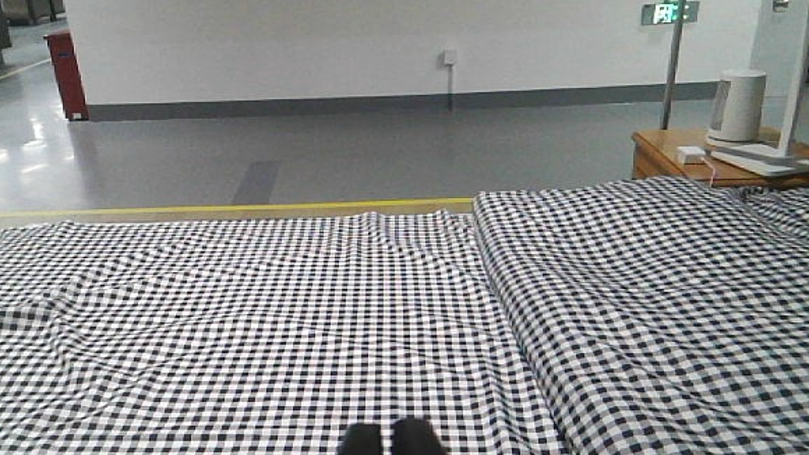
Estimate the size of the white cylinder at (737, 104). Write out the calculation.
Actual size ≈ 18.4 cm
Opposite edges: (731, 141), (743, 71)
Size in pixels = √((743 − 731)² + (141 − 71)²) = 71 px
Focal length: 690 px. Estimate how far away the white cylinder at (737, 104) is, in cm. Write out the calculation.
Depth = focal length × actual size ÷ size in pixels = 690 × 18.4 ÷ 71 = 178.8 cm
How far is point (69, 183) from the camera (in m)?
3.669
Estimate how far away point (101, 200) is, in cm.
340.7
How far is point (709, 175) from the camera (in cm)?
169.7
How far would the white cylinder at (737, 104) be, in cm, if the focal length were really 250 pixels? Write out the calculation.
Depth = focal length × actual size ÷ size in pixels = 250 × 18.4 ÷ 71 = 64.8 cm
